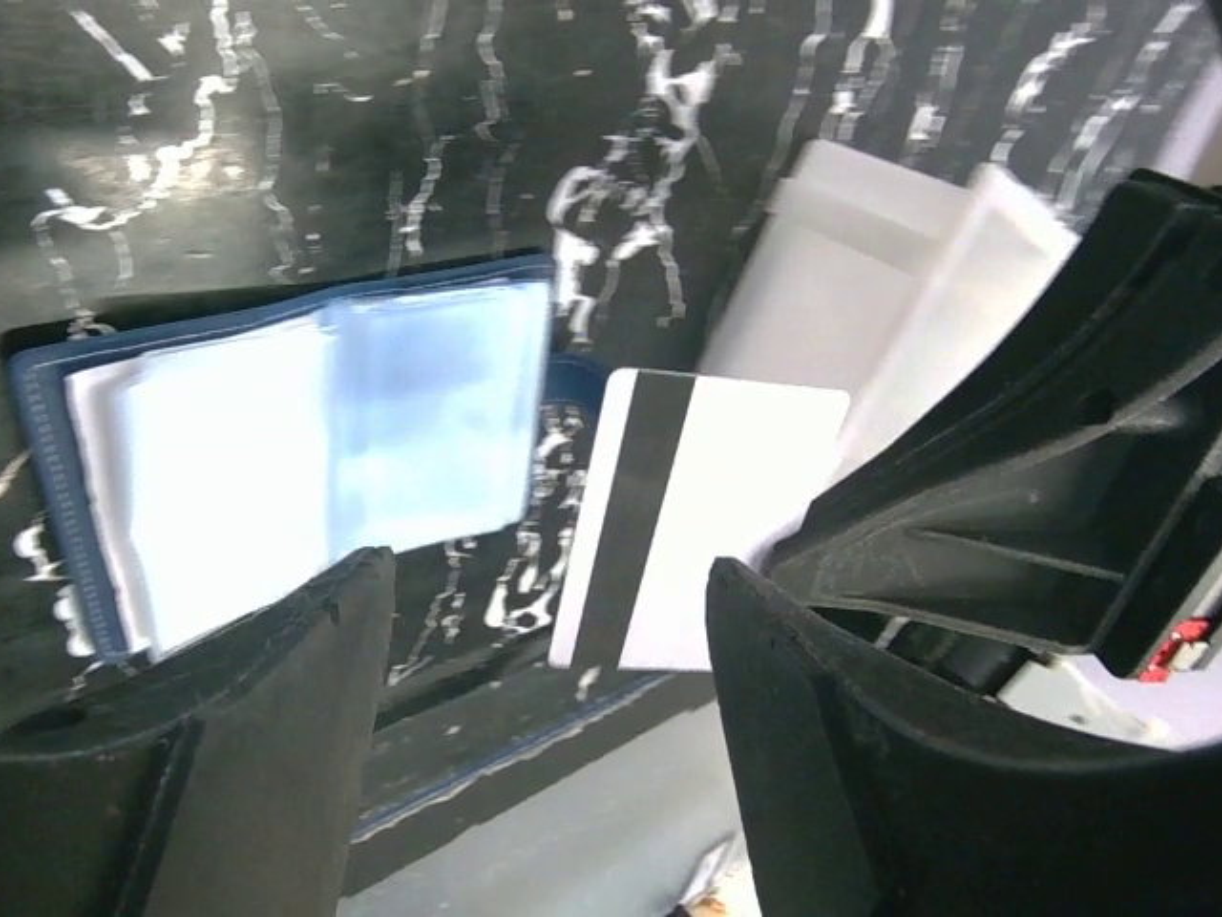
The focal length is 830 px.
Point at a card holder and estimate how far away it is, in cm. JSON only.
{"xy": [277, 434], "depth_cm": 23.1}
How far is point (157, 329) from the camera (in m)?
0.205
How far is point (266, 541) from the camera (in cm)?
24.9
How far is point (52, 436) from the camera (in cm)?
20.3
